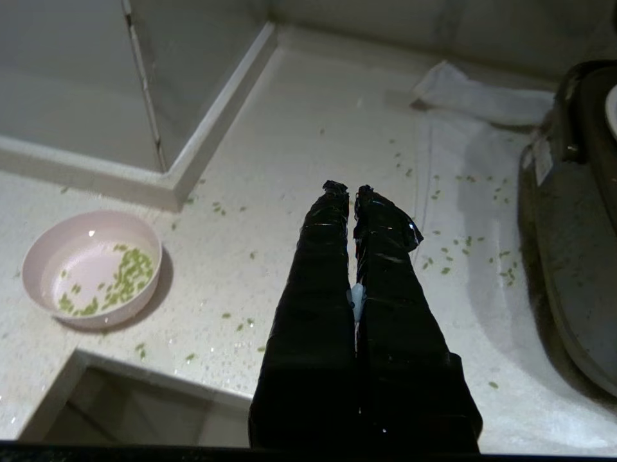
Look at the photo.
Measure the surface at x=17, y=119 to the surface at x=27, y=388, straight line. Give it in centimetres. Reply in plain English. Straight-line distance, the surface at x=17, y=119 to the surface at x=27, y=388: 27.7 centimetres.
How far does the camera sit from the surface at x=27, y=388? Give it in centimetres. Reply in plain English. The range from the camera to the surface at x=27, y=388 is 34.5 centimetres.
Camera-to-surface at x=17, y=119 range? Give it in centimetres. Reply in plain English. The depth at the surface at x=17, y=119 is 43.7 centimetres.
